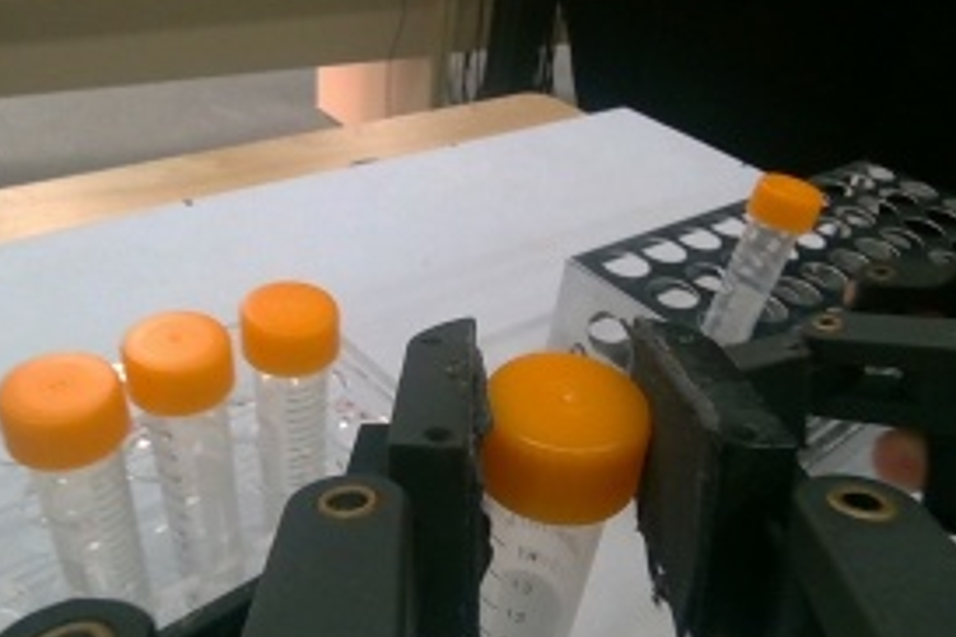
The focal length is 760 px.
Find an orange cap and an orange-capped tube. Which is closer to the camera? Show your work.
Orange cap: pixel (61, 397), depth ≈ 13.2 cm
Orange-capped tube: pixel (572, 418), depth ≈ 9.5 cm
Depths: 9.5 < 13.2
Answer: orange-capped tube
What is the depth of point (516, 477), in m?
0.093
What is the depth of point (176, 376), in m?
0.144
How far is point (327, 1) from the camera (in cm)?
158.7
